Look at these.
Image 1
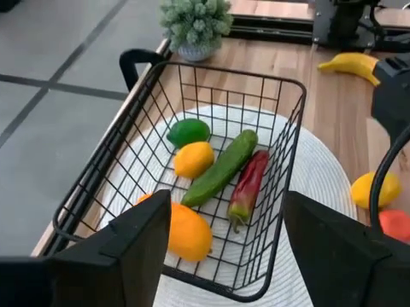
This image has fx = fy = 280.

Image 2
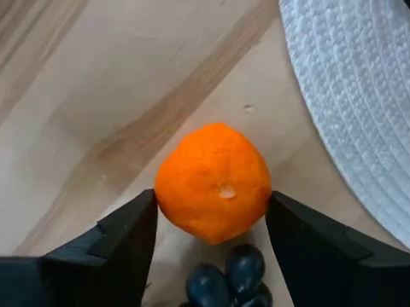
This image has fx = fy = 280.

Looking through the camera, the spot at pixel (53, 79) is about 107 millimetres away.
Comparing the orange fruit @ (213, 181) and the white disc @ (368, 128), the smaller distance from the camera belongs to the orange fruit.
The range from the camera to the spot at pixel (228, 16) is 108 millimetres.
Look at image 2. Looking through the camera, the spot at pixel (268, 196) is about 104 millimetres away.
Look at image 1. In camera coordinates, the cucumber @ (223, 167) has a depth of 403 millimetres.
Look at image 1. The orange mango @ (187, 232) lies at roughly 334 millimetres from the camera.
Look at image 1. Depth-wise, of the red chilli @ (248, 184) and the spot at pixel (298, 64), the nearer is the red chilli @ (248, 184).
